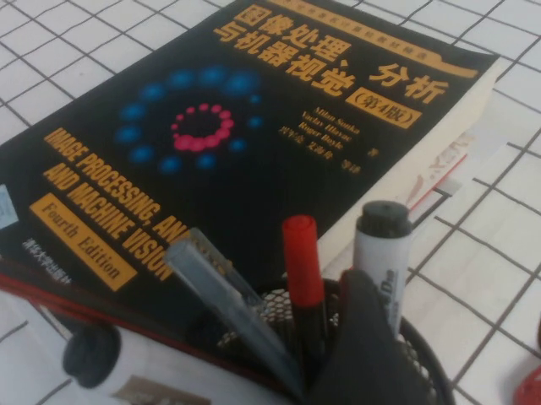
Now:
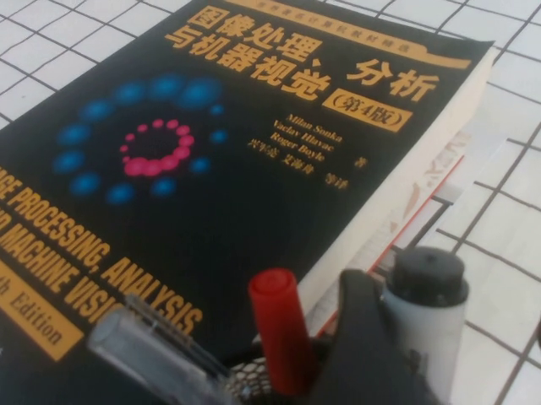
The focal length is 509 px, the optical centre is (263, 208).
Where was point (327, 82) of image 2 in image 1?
[352, 81]
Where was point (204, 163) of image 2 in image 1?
[241, 143]
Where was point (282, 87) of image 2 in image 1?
[312, 83]
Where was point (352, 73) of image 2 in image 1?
[374, 75]
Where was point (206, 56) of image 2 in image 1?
[248, 51]
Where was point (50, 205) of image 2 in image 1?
[112, 169]
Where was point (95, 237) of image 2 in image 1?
[149, 198]
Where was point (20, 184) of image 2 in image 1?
[87, 150]
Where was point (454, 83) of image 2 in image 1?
[460, 90]
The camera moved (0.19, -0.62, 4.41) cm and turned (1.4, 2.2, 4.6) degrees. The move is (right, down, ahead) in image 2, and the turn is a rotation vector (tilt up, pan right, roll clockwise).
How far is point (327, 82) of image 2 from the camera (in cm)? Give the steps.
Same point in image 1: (352, 81)
Lens distortion: small
Corrected for the turn = (352, 81) rotated by (-1.4, -2.2, -4.6) degrees = (322, 89)
Parallax in y = 89 - 82 = 7 px, too small to triangulate
Estimated depth ≈ 25.9 cm
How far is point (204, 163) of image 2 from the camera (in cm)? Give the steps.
Same point in image 1: (241, 143)
Lens distortion: small
Corrected for the turn = (241, 143) rotated by (-1.4, -2.2, -4.6) degrees = (217, 158)
Parallax in x = 217 - 204 = 13 px
Pixels from centre = 217 - 263 = -46 px
Depth = (focal length × move right - pixels from centre × move ahead) / parallax = (509 × 0.19 - (-46) × 4.41) / 13 = (96.71 - (-202.86)) / 13 = 299.57 / 13 = 23.0 cm
